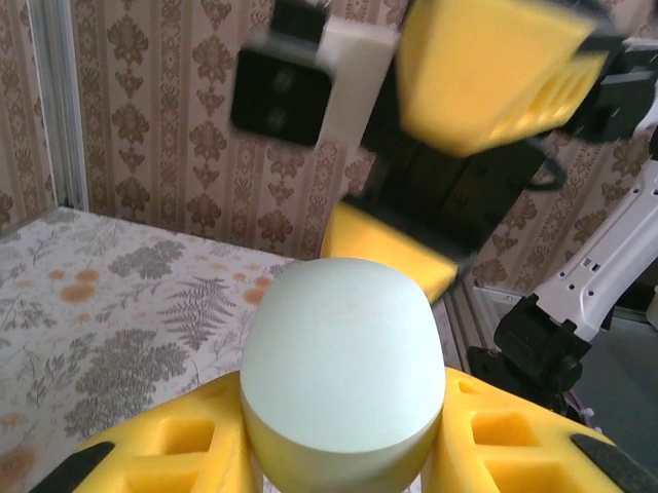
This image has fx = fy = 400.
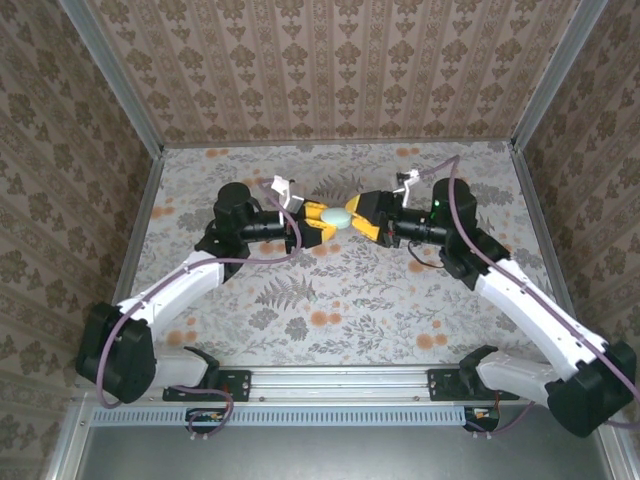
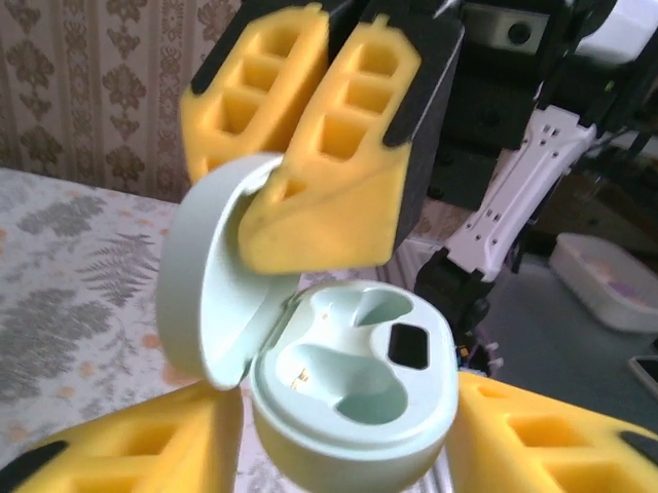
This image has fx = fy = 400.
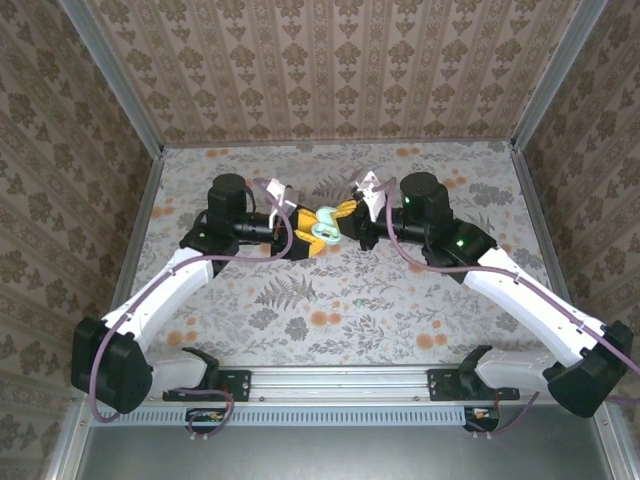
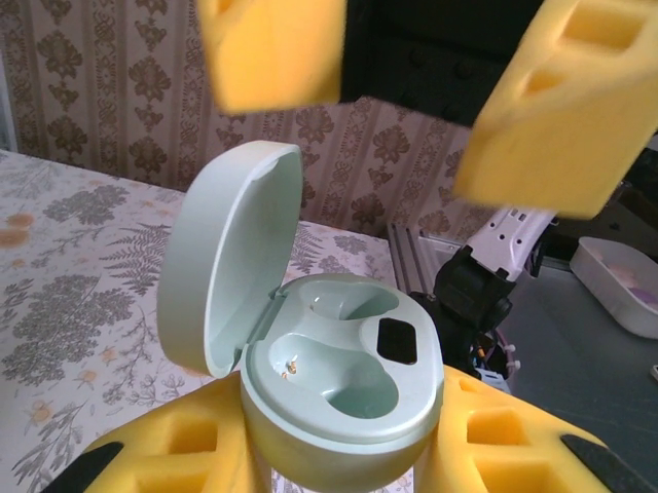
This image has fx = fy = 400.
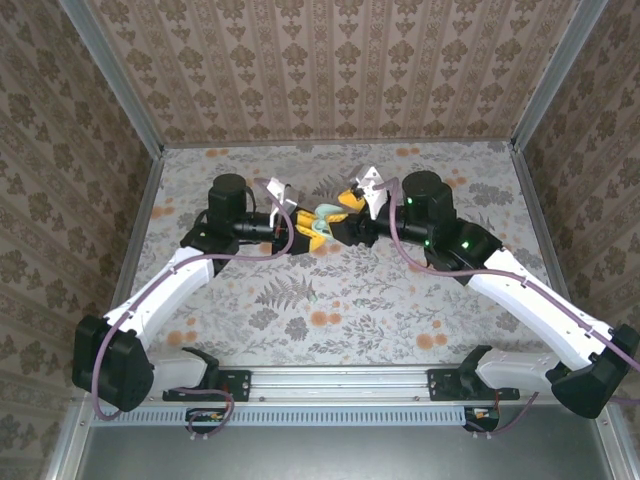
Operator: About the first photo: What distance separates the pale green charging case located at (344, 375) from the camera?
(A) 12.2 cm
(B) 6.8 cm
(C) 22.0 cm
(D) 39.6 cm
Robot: B
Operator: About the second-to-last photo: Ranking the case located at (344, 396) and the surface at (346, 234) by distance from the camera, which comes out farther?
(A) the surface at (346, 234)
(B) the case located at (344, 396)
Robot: A
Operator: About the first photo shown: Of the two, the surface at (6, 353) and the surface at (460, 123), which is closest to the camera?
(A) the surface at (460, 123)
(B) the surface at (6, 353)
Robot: A
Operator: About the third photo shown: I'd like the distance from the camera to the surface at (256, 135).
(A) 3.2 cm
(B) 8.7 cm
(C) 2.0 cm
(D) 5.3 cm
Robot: B
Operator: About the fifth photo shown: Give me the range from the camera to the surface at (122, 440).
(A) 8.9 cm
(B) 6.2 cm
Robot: B
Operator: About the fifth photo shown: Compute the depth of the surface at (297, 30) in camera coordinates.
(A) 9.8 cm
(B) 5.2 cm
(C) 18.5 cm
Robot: A
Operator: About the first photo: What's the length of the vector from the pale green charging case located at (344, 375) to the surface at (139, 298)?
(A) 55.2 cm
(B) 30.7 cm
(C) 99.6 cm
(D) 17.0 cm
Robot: A
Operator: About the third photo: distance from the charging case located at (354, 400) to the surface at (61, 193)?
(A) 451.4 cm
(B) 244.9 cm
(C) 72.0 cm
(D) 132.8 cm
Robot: C
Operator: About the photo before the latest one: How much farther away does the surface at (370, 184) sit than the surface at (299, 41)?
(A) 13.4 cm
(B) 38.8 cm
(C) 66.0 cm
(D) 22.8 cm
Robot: C
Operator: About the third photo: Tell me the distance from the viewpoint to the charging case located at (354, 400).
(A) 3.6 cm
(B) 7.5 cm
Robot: B
